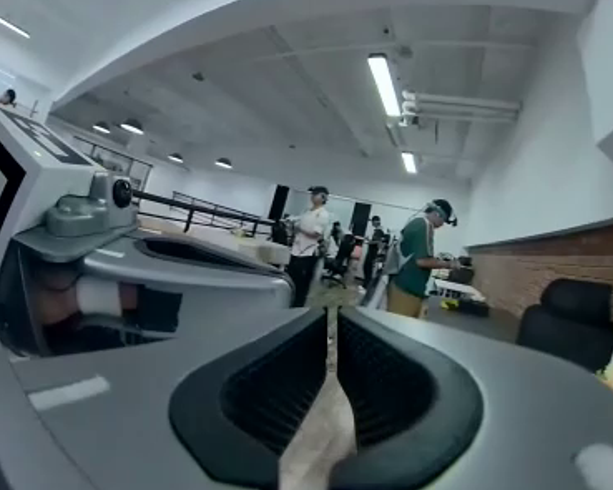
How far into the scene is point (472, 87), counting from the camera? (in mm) 2300 millimeters
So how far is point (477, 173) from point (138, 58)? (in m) 5.725 meters
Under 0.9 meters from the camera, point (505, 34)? No
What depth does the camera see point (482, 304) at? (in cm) 175.5 centimeters
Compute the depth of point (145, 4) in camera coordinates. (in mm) 1423 millimeters
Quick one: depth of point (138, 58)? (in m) 1.646 meters
